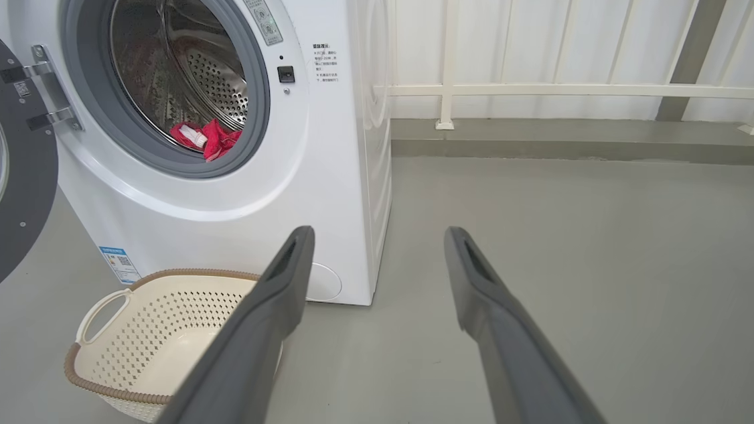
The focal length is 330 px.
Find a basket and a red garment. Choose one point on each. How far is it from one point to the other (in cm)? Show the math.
Basket: pixel (132, 364), depth: about 59.2 cm
Red garment: pixel (221, 140), depth: about 63.0 cm
Offset in the image plane: about 44.5 cm
Depth offset = 63.0 - 59.2 = 3.8 cm
Total distance = sqrt(offset in the image plane^2 + depth offset^2) = sqrt(44.5^2 + 3.8^2) = 44.7 cm
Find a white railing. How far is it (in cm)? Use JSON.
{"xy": [501, 90], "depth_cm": 130.3}
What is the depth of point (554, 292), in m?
0.709
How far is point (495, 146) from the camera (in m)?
1.273
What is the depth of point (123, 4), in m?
0.552
